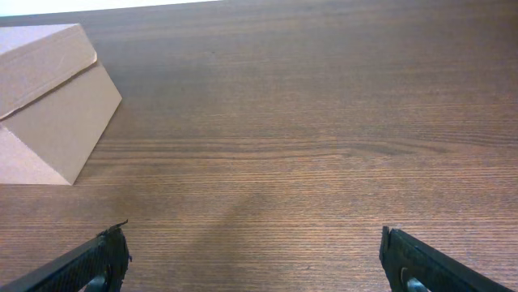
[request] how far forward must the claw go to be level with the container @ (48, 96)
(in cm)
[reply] 15.5 cm in the pointing direction.
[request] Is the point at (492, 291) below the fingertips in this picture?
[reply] Yes.
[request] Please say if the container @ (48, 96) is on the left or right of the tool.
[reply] From what I can see, left.
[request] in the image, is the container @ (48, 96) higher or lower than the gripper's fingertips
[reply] In the image, the container @ (48, 96) appears higher than the gripper's fingertips.
